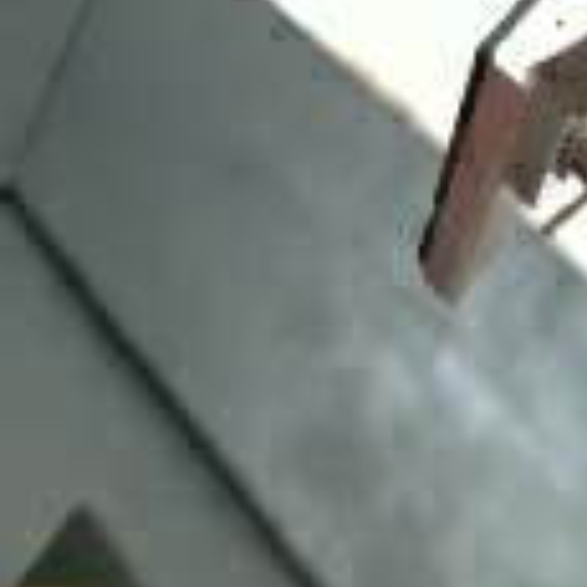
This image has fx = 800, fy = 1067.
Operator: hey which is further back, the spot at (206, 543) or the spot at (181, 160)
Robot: the spot at (181, 160)
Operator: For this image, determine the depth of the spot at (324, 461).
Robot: 16 inches
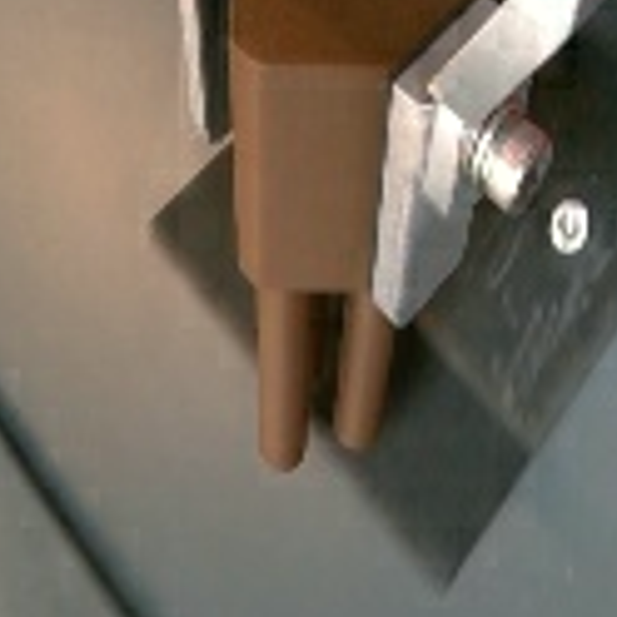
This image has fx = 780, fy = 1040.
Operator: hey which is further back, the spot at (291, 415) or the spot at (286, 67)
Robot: the spot at (291, 415)
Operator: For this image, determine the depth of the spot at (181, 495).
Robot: 12 inches
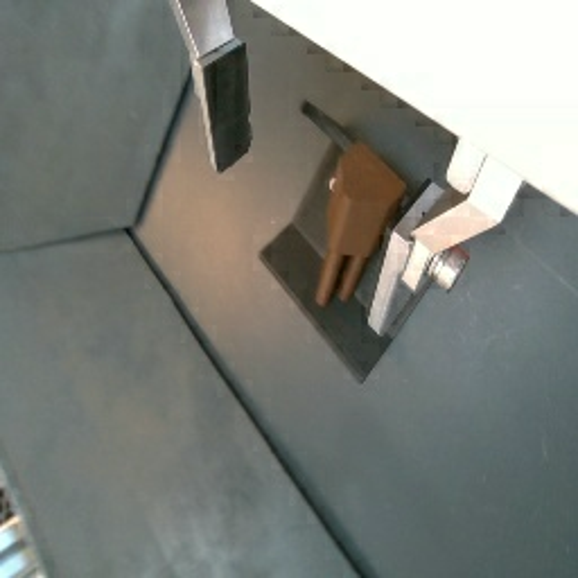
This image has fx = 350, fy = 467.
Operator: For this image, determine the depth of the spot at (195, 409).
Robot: 14 inches
